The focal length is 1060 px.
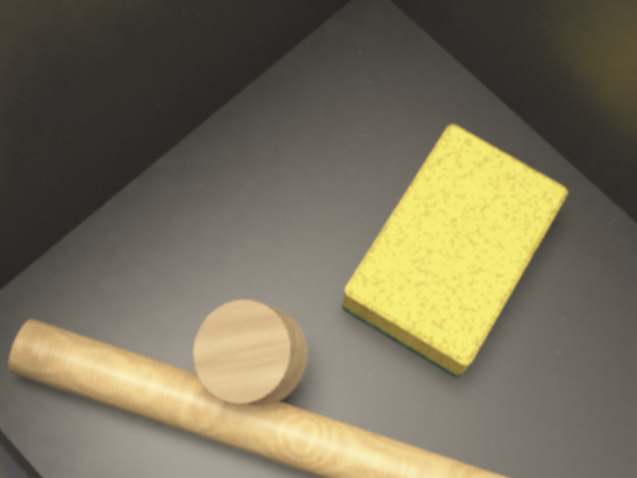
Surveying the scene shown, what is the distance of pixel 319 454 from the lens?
1.472 ft

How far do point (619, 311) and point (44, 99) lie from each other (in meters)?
0.28

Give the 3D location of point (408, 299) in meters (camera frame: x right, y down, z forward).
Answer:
(0.040, 0.027, 0.466)

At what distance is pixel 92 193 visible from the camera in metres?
0.49

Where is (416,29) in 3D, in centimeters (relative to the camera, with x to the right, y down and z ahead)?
(5.1, -10.8, 54.4)

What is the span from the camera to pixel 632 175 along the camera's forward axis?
48.5cm

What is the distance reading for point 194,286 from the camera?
0.50 m

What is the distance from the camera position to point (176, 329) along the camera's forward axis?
19.25 inches

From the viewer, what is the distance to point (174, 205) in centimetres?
50.8

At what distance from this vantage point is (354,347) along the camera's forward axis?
48.9cm

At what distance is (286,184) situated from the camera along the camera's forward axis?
514 millimetres
